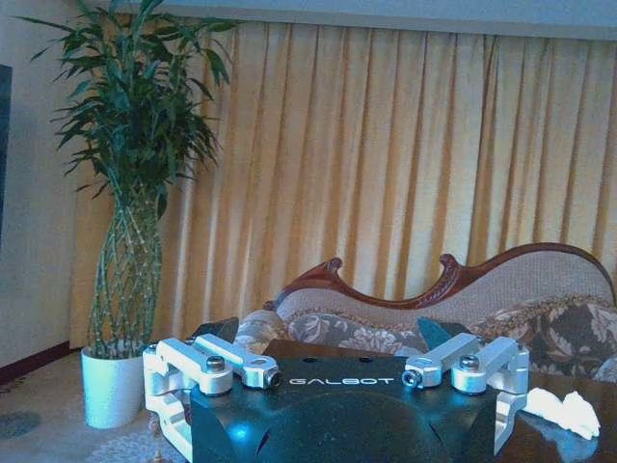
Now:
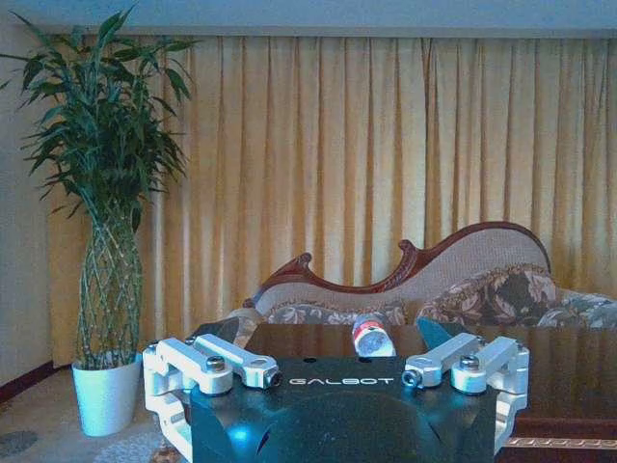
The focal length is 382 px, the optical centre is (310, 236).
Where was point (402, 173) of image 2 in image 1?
[449, 180]
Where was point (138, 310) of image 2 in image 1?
[154, 300]
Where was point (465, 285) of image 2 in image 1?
[514, 313]
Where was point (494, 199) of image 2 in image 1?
[550, 219]
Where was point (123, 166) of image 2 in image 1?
[152, 148]
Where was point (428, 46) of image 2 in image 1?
[491, 44]
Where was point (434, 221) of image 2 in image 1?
[480, 237]
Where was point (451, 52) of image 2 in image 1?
[516, 52]
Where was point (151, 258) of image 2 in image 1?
[175, 248]
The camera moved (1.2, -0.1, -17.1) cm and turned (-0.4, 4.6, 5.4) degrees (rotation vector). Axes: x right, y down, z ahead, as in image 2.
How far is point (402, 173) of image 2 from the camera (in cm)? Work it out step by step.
Match in image 1: (449, 180)
Lens distortion: small
Without the rotation = (449, 180) rotated by (0.4, -4.6, -5.4) degrees = (410, 168)
Parallax in x = 410 − 402 = 8 px, too small to triangulate
Estimated depth ≈ 264.5 cm
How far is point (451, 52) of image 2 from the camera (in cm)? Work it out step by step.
Match in image 1: (516, 52)
Lens distortion: small
Without the rotation = (516, 52) rotated by (0.4, -4.6, -5.4) degrees = (461, 39)
Parallax in y = 39 − 52 = -13 px
Pixels from centre = 39 − 236 = -197 px
Depth = (focal length × move down − pixels from centre × move ahead) ÷ parallax = (382 × (-0.1) − (-197) × (-17.1)) ÷ (-13) = (-38.2 − 3368.7) ÷ (-13) = -3406.9 ÷ (-13) = 262.1 cm
